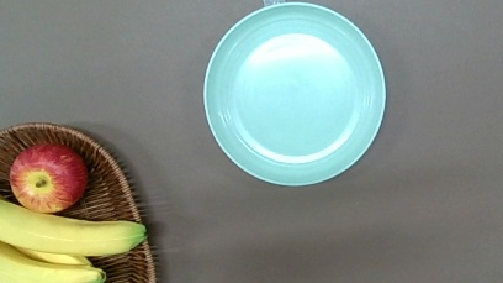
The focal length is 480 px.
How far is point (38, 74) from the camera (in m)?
0.547
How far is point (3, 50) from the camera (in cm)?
54.4
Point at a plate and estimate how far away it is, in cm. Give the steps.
Position in the image: (296, 79)
Edge pixels: (230, 29), (359, 158)
Span in the image = sqrt((359 - 230)**2 + (158 - 29)**2) = 182 px
Real span ~ 19.8 cm
Depth = focal length * real span / span in the image = 480 * 19.8 / 182 = 52.2 cm
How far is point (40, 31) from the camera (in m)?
0.539
